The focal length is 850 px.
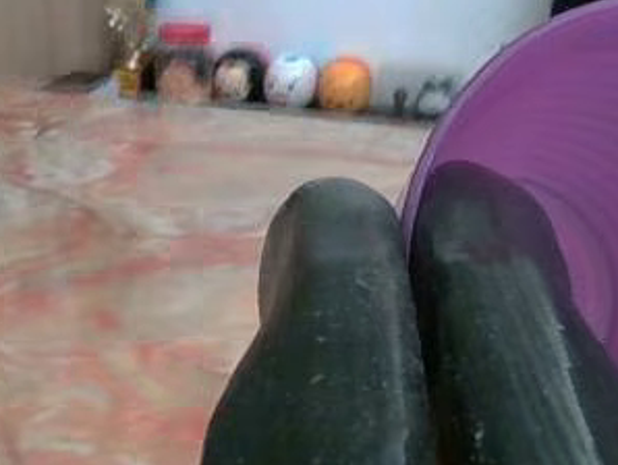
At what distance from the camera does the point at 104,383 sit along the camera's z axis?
0.451 meters

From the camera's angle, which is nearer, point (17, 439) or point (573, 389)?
point (573, 389)

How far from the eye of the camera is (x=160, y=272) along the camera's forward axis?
576mm

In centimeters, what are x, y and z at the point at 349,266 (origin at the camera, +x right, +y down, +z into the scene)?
(0.4, 0.3, 7.6)

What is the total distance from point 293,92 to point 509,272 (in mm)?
1524

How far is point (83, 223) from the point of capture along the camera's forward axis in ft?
2.131

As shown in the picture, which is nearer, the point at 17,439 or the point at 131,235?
the point at 17,439

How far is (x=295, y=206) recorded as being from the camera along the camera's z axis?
0.093m

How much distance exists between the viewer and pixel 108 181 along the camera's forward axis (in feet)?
2.416

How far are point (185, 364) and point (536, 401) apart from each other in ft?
1.386

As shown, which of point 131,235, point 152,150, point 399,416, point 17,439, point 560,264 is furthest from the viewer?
point 152,150

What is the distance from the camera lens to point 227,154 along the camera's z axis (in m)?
0.832

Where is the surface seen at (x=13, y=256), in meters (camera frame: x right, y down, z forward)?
(-0.204, 0.016, 0.589)

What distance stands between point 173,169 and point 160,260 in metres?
0.206

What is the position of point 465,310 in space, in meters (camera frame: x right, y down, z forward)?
(0.013, 0.007, 0.072)

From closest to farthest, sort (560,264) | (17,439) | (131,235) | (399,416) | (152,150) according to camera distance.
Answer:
(399,416) < (560,264) < (17,439) < (131,235) < (152,150)

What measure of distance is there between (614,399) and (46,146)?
0.817 meters

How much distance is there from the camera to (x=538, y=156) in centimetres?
14.5

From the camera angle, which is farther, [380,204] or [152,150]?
[152,150]

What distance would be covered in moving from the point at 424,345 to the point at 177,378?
397 millimetres

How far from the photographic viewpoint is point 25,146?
822 mm

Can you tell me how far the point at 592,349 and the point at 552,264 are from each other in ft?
0.044

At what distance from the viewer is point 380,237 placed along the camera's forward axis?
0.082 meters
